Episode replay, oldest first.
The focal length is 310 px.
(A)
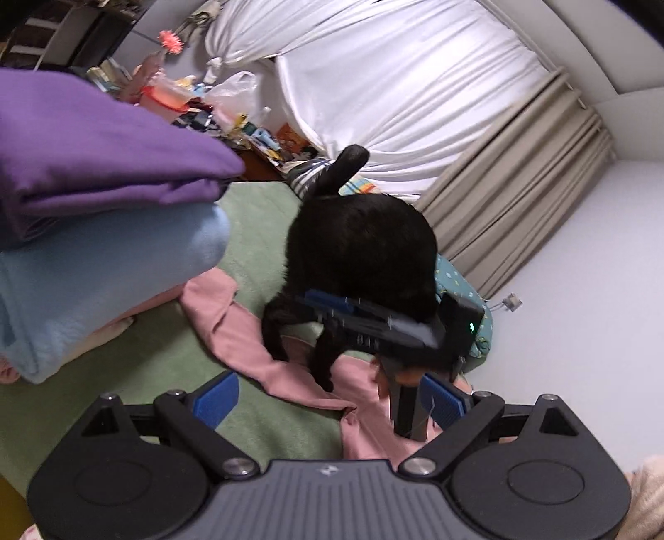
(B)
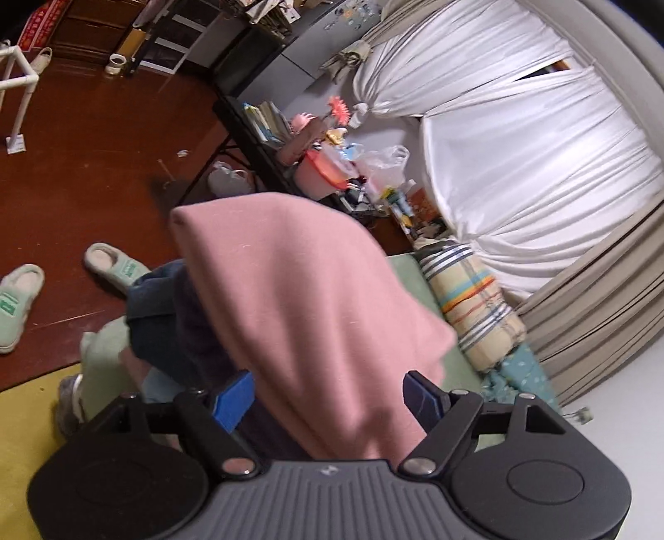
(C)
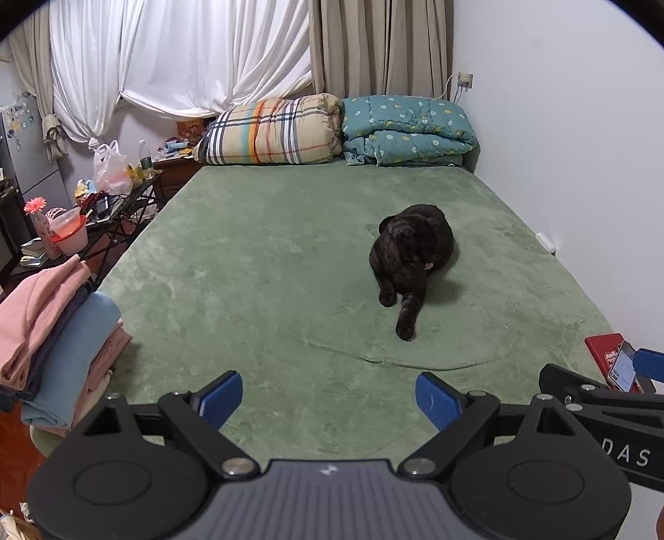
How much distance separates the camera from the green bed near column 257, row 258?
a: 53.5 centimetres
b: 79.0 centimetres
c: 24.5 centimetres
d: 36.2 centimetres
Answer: b
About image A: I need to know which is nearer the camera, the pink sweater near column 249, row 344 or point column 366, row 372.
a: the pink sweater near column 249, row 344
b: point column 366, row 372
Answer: a
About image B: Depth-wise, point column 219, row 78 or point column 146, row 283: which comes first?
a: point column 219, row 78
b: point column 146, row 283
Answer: b
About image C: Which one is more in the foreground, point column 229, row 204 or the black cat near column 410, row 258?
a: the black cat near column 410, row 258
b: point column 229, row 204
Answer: a
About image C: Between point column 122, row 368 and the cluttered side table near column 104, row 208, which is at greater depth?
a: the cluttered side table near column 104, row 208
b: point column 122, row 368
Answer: a
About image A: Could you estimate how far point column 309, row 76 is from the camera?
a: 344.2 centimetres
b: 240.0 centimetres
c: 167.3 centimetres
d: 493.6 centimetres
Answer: c
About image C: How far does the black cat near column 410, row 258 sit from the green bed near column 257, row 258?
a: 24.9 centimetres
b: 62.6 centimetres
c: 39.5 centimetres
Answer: c
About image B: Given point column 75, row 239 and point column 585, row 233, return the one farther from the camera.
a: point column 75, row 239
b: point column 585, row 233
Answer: b
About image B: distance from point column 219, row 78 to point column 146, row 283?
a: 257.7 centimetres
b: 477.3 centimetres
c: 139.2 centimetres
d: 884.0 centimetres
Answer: a
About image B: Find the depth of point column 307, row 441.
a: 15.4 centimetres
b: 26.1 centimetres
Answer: a
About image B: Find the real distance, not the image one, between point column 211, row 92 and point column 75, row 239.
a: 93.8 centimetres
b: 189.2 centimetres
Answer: b
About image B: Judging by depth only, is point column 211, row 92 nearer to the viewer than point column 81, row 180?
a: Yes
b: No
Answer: b
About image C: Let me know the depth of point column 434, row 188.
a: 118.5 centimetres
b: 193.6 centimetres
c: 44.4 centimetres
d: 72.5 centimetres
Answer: a
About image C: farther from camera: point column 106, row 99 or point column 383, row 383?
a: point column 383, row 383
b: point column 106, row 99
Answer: b
